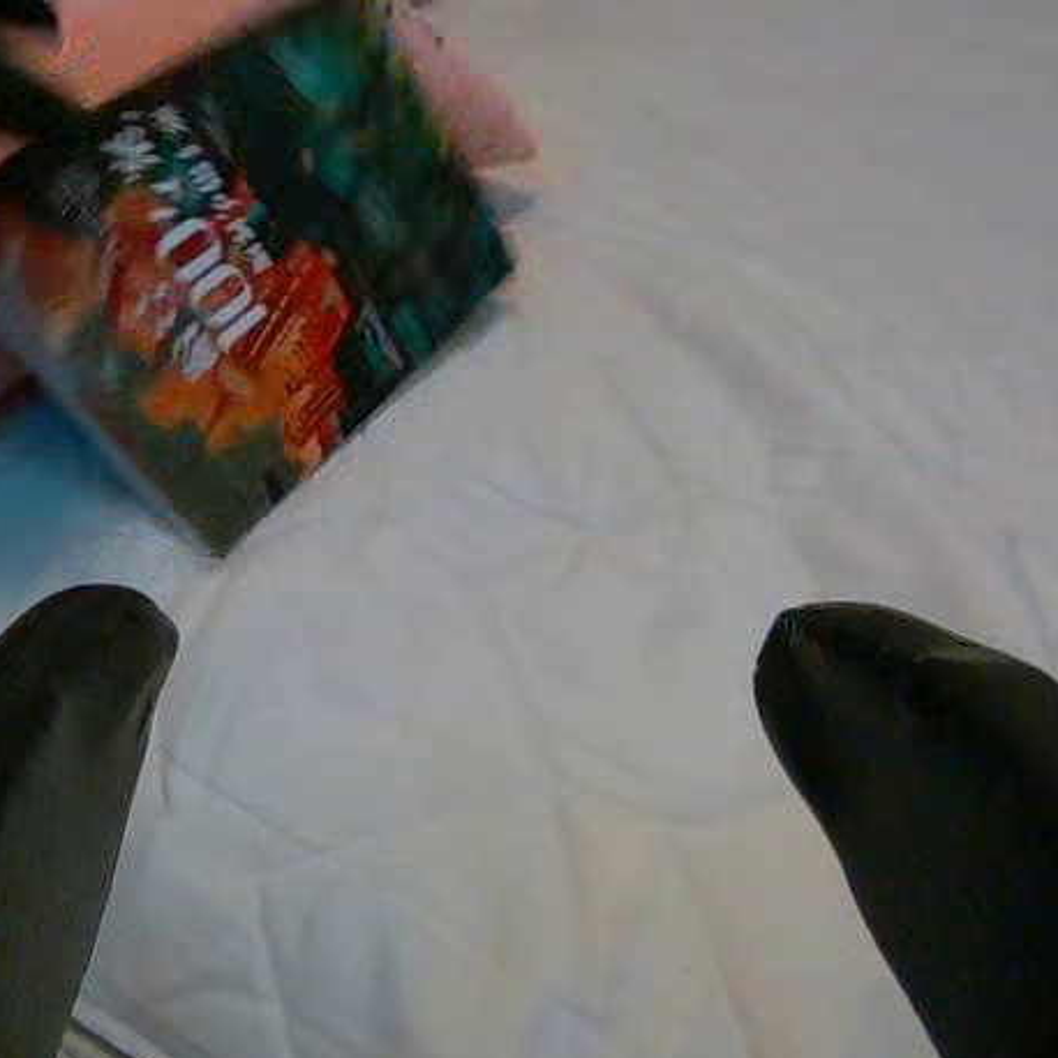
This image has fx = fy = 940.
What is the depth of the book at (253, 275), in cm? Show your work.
Physical span ≈ 13.9 cm
Opposite edges: (139, 89), (351, 433)
Span in pixels = √((351 − 139)² + (433 − 89)²) = 404 px
Depth = focal length × physical span ÷ span in pixels = 940 × 13.9 ÷ 404 = 32.3 cm
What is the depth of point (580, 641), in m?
0.292
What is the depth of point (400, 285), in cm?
37.3
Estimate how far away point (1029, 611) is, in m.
0.295
